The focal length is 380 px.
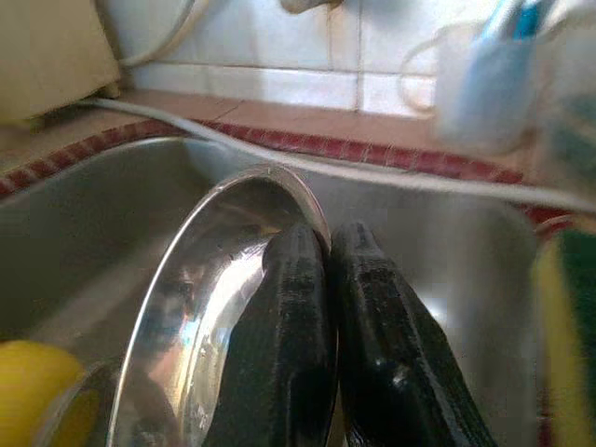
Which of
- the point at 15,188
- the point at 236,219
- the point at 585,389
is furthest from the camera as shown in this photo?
the point at 15,188

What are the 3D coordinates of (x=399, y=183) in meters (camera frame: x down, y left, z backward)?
(-0.023, -0.072, -0.265)

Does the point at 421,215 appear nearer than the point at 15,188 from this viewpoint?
Yes

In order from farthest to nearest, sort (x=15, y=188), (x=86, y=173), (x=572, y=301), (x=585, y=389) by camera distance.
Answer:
1. (x=86, y=173)
2. (x=15, y=188)
3. (x=572, y=301)
4. (x=585, y=389)

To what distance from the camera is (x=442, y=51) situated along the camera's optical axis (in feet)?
0.84

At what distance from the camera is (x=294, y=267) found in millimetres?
73

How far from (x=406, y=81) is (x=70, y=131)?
0.33 meters

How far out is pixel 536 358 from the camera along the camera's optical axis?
146 millimetres

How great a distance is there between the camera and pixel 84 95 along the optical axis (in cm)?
42.0

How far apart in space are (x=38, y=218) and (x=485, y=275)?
1.207ft

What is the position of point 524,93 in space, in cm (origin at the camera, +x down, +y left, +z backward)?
(-7.7, -14.3, -23.4)

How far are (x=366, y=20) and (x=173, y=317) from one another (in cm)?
27.5

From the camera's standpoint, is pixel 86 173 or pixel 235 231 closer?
pixel 235 231

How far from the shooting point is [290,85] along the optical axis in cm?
38.4

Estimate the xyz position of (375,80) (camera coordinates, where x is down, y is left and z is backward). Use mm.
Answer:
(-122, -71, -337)

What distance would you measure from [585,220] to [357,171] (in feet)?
0.46

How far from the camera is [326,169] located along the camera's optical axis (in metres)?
0.29

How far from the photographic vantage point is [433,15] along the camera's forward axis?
11.30 inches

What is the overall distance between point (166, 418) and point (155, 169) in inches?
10.68

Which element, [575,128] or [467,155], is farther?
[467,155]

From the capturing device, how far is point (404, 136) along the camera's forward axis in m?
0.31

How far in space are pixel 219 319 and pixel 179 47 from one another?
35.2 centimetres

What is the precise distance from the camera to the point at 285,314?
0.06 metres
